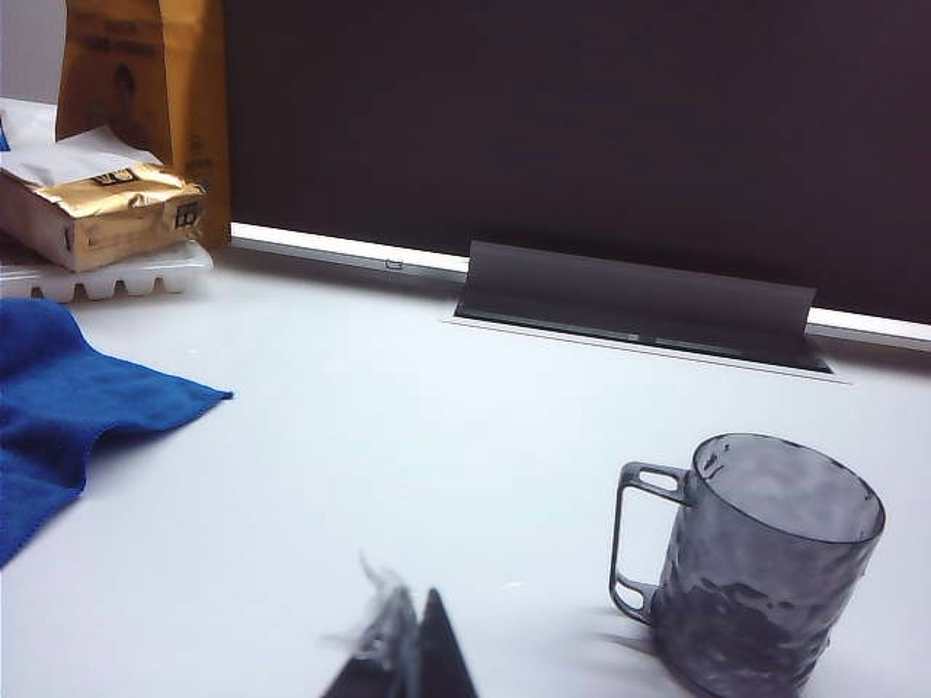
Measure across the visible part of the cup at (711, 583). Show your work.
True size ≈ 11.7 cm
Endpoints: (669, 668), (783, 439)
Size in pixels = sqrt((783 - 669)^2 + (668 - 439)^2) = 256 px
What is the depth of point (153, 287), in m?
0.64
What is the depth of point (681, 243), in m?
0.72
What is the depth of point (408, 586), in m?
0.33
